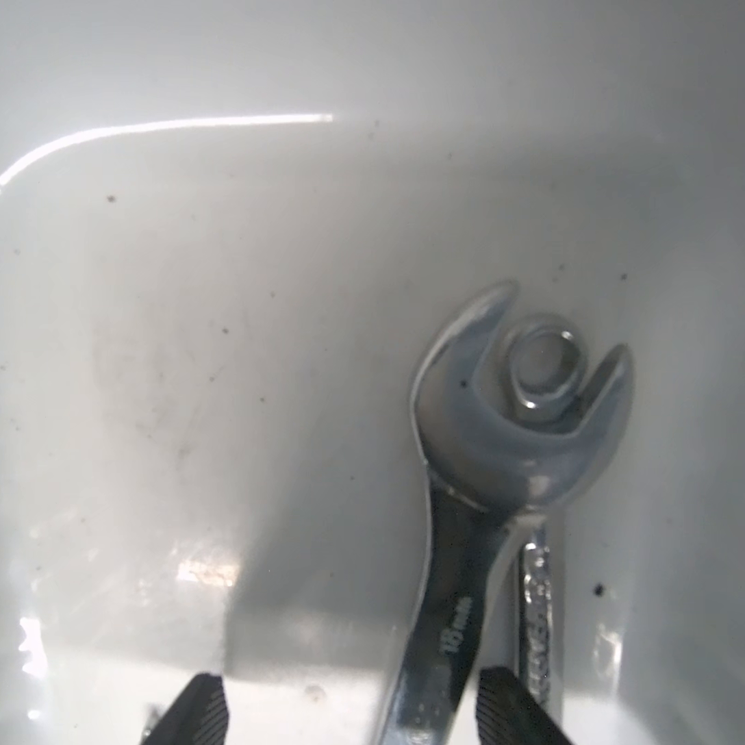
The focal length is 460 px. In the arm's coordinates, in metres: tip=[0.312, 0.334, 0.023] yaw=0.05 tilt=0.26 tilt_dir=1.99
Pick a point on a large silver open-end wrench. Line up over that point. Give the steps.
Large silver open-end wrench: pixel (504, 466)
Going straight down, the gripper lands at: (341, 654)
Gap right in the picture ~ 0.030 m
Gap up in the picture ~ 0.044 m
Picture right, in the arm's axes = (cos(yaw), sin(yaw)) = (cos(0.05), sin(0.05)) = (0.999, 0.050)
Picture up, in the arm's axes = (-sin(yaw), cos(yaw)) = (-0.050, 0.999)
Move = gap right * picture right + gap up * picture up = 0.030 * (0.999, 0.050) + 0.044 * (-0.050, 0.999) = (0.028, 0.045) m
Goal = tip + move = (0.312, 0.334) + (0.028, 0.045) = (0.340, 0.379) m
Length of the move = sqrt(0.028**2 + 0.045**2) = 0.053 m
Lined up before the move (within 0.02 m)? 0.053 >= 0.02, so no
